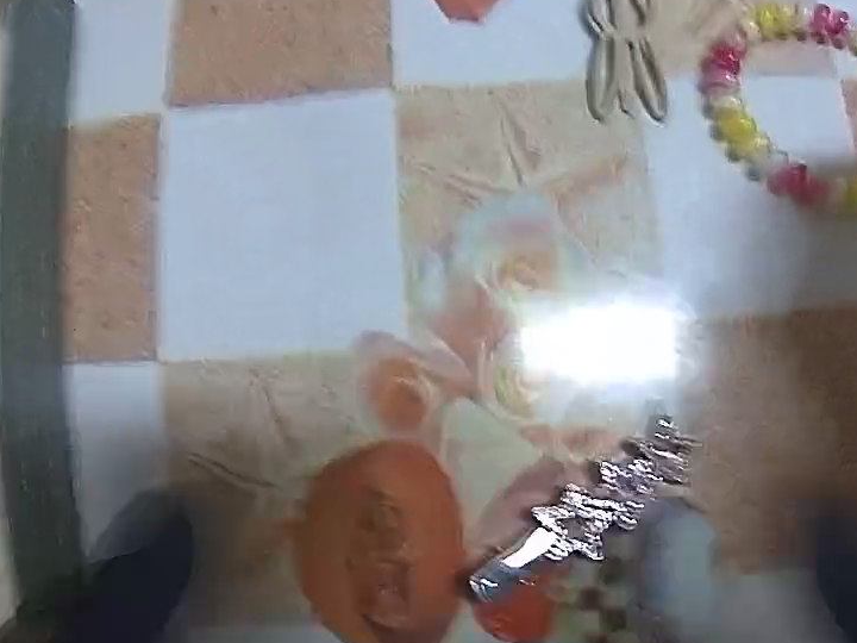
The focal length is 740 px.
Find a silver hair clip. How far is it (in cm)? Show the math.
Pixel: (568, 525)
Opposite edges: (482, 600), (690, 439)
Apparent span = sqrt((690 - 482)^2 + (600 - 439)^2) = 263 px
Real span: about 6.1 cm
Distance = focal length * real span / apparent span = 740 * 6.1 / 263 = 17.2 cm
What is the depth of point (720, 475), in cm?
16.3
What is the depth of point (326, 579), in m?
0.156
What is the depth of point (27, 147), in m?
0.150
